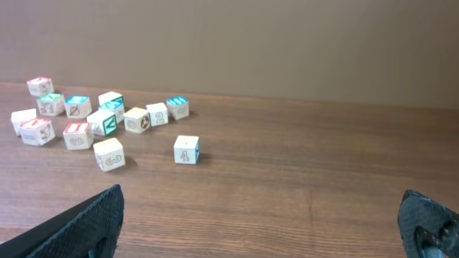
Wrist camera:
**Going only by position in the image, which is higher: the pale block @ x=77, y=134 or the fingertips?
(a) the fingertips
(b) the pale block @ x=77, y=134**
b

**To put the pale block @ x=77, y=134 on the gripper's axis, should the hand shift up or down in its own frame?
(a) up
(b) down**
b

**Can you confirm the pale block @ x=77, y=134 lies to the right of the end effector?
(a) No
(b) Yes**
a

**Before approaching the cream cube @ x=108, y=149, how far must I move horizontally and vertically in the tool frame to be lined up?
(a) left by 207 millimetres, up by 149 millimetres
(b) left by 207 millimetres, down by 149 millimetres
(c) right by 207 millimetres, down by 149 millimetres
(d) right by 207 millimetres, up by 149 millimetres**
b

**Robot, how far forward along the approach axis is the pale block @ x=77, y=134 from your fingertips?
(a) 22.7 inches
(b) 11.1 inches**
b

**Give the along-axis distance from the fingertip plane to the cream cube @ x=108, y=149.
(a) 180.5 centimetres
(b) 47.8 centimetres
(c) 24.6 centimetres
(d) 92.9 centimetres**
c

